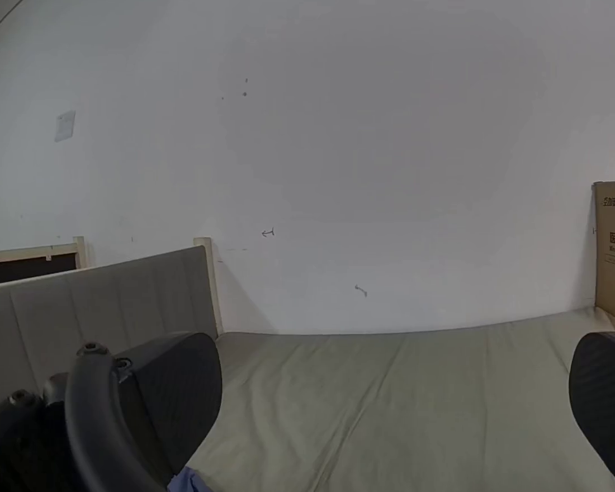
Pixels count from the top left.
closer one? the point at (190, 174) / the point at (612, 184)
=> the point at (612, 184)
closer one? the point at (516, 354) / the point at (407, 113)
=> the point at (516, 354)
depth from camera for the point at (563, 154)
=> approx. 85.3cm
please estimate depth for the point at (413, 322)
=> approx. 109.8cm
If I drew a straight line from the point at (413, 322) to the point at (190, 174), how long would it be?
=> approx. 104.9cm
Using depth, how far is the point at (516, 354) from the point at (612, 184)?
=> approx. 68.7cm
Please determine how far apart the point at (407, 113) and the point at (547, 159) are.
=> approx. 55.0cm
